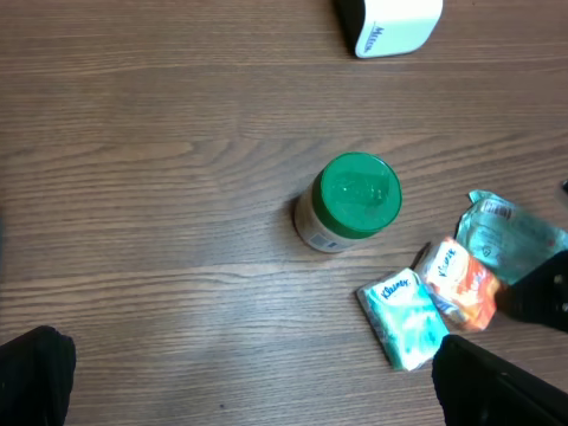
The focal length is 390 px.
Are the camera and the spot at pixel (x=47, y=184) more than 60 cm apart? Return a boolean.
False
